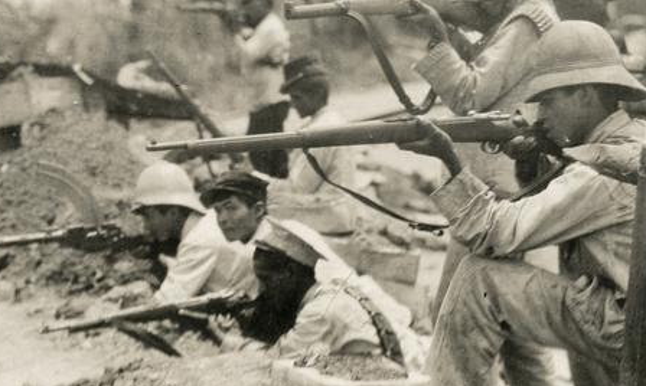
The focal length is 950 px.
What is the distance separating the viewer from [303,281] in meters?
4.76

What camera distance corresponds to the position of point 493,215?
368cm

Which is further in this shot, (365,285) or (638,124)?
(365,285)

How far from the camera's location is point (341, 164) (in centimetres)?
636

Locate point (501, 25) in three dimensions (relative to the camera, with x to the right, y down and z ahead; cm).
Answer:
(84, -79, 452)

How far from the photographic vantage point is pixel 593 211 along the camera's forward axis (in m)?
3.50

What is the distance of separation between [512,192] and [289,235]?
1.09m

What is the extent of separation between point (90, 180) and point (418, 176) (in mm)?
3957

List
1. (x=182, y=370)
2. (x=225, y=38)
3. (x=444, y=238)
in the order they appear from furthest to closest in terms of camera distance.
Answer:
1. (x=225, y=38)
2. (x=444, y=238)
3. (x=182, y=370)

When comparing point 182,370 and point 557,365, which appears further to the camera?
point 557,365

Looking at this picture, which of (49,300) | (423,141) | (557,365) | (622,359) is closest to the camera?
(622,359)

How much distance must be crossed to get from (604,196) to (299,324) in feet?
5.19

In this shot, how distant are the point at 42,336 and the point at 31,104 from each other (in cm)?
461

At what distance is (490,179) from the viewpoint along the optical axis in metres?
4.56

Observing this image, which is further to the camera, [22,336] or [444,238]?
[444,238]

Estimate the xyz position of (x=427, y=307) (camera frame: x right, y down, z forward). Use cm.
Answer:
(73, 80, 668)

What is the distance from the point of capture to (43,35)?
52.8ft

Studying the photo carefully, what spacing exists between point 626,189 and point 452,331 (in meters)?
0.90

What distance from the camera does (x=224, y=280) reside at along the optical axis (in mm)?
5710

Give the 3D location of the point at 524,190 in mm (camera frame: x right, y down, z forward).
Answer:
(794, -8, 3780)

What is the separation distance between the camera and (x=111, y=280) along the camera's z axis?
24.8ft

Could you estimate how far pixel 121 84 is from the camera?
10.8 meters

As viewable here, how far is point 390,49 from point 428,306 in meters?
12.2
